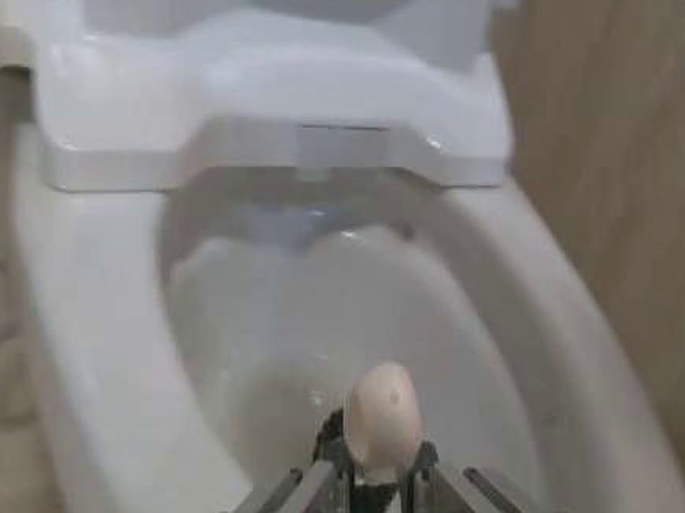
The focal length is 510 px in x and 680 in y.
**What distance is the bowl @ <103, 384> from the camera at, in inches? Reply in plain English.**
Along the camera's viewing axis, the bowl @ <103, 384> is 9.6 in out.

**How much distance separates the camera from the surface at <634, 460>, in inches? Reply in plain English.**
In this image, the depth of the surface at <634, 460> is roughly 11.9 in.

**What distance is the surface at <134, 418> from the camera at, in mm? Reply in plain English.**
From the viewpoint of this photo, the surface at <134, 418> is 238 mm away.

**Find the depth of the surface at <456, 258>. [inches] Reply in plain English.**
The camera sees the surface at <456, 258> at a depth of 16.7 in.

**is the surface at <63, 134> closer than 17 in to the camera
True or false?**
True

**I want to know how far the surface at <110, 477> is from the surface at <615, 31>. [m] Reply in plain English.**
The estimated distance from the surface at <615, 31> to the surface at <110, 477> is 0.687 m.

